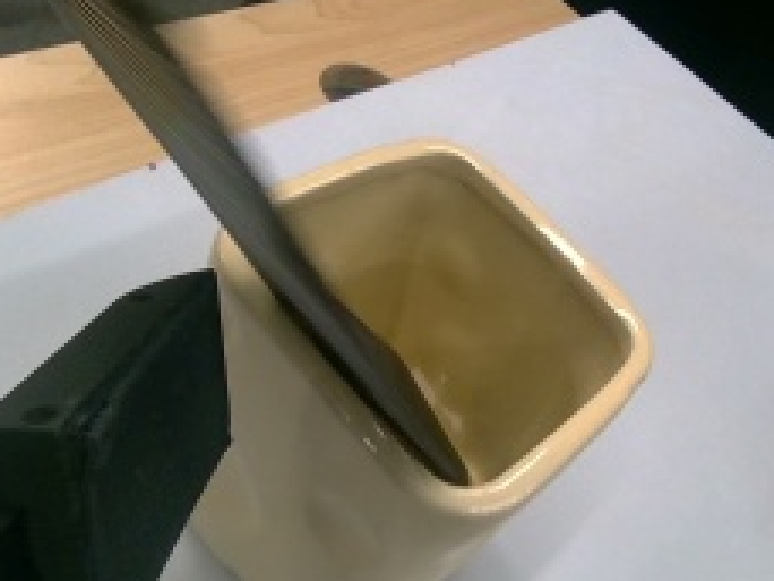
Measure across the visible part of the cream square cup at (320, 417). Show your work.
Real size ≈ 12.9 cm
Edges: (198, 532), (541, 212)
Size in pixels = sqrt((541 - 198)^2 + (532 - 212)^2) = 469 px
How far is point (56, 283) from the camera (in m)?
0.25
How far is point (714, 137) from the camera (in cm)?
49.6
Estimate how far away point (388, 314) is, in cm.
23.4
